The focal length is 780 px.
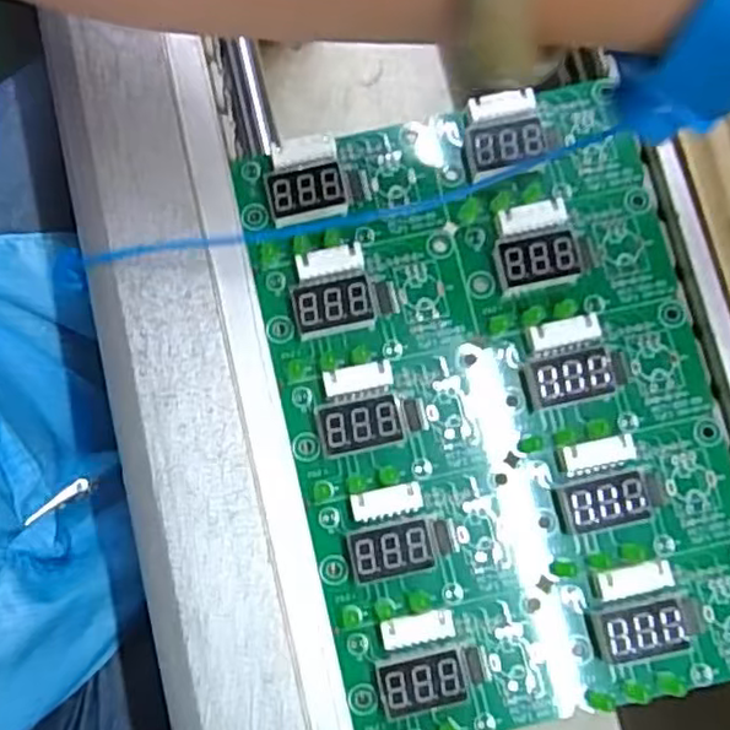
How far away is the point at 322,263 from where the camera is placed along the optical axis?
0.770 ft

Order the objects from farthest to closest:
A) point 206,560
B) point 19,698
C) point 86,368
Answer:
point 86,368 > point 19,698 > point 206,560

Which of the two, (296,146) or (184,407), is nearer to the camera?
(184,407)

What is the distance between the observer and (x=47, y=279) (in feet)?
1.370

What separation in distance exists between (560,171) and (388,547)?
0.417 ft

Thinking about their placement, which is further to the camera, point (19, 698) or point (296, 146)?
point (19, 698)

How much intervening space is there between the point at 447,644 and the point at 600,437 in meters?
0.074

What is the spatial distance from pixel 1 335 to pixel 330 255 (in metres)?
0.234

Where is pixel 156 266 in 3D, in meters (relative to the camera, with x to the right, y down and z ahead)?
(-0.061, -0.028, 0.225)

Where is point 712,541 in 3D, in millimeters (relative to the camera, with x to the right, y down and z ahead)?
(99, 51, 230)

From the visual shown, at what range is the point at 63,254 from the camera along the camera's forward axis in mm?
427

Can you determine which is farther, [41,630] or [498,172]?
[41,630]

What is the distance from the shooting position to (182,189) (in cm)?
23.2

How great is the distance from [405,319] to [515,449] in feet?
0.166

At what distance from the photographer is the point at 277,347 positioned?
0.772ft

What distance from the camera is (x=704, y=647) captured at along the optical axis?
0.224 meters

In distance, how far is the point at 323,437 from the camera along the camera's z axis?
0.734ft

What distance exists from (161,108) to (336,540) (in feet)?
0.459

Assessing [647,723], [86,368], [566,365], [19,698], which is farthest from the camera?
[86,368]

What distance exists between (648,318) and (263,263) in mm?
117

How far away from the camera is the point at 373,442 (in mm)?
224

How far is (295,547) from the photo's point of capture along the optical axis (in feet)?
0.701

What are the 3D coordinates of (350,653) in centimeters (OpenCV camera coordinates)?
(-0.4, 8.3, 21.9)
